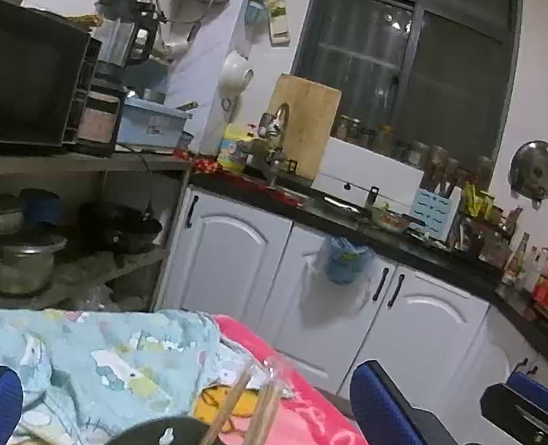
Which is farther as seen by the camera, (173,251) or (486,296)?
(173,251)

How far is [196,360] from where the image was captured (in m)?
0.561

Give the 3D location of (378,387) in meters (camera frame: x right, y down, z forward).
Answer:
(0.029, 0.041, 0.097)

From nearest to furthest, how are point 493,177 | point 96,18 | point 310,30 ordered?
point 96,18, point 493,177, point 310,30

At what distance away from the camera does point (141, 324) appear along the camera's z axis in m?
0.637

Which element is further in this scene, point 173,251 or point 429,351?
point 173,251

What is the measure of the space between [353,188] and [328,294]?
668 millimetres

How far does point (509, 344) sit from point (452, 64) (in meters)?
1.451

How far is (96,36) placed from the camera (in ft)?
2.900

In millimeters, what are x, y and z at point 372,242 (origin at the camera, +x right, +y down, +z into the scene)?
(351, 64, 1410)

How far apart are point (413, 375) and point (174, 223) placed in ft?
3.631

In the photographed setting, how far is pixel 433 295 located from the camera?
1.388m

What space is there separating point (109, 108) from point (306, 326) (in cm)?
103.0

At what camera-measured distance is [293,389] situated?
628mm

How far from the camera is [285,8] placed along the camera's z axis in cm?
189.3

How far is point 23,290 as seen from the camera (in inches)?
31.34

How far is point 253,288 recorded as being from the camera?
1.514m

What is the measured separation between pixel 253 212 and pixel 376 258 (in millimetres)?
473

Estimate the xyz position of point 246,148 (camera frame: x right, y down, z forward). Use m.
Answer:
(-0.122, -0.351, 1.896)

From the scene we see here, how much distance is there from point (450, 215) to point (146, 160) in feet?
4.694

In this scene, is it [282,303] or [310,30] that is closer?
[282,303]

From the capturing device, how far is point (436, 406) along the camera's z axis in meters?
1.431

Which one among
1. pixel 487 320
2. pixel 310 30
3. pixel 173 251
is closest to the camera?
pixel 487 320
